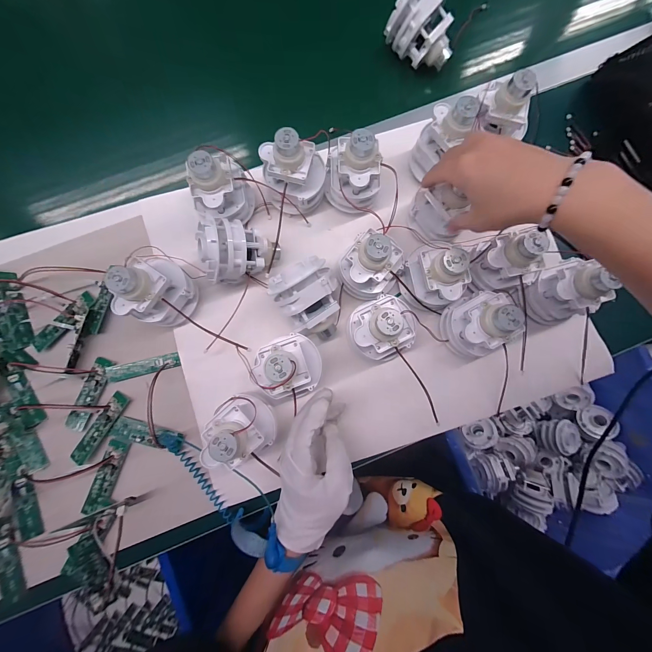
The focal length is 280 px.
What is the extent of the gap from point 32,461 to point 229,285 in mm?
285

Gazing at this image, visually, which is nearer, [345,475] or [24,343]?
[345,475]

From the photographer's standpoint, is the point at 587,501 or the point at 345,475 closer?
the point at 345,475

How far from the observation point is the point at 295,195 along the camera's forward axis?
12.23 inches

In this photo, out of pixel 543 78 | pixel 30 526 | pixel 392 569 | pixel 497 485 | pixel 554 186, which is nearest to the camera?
pixel 554 186

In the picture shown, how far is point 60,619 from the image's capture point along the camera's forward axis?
59.6 cm

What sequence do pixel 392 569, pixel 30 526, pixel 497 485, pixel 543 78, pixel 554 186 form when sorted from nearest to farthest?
1. pixel 554 186
2. pixel 392 569
3. pixel 30 526
4. pixel 543 78
5. pixel 497 485

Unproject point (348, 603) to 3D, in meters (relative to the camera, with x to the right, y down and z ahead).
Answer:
(0.017, 0.217, 0.218)

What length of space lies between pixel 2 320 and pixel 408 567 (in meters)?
0.490

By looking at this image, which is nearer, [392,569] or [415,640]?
[415,640]

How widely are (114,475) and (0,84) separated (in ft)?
4.754

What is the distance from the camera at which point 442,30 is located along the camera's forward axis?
33.7 cm

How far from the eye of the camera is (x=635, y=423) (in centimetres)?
57.0

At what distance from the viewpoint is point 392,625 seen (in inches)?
7.85

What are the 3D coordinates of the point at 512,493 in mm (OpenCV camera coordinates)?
(385, 345, 575)

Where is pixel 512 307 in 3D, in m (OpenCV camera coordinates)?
(0.169, -0.017, 0.252)

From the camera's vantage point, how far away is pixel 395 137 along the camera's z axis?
1.135ft

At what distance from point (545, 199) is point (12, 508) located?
56.7 centimetres

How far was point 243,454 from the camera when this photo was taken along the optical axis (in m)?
0.255

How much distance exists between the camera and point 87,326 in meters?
0.314

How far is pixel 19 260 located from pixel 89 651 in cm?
88.2

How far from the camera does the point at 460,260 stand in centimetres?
25.8

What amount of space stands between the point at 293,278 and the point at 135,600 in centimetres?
87.5
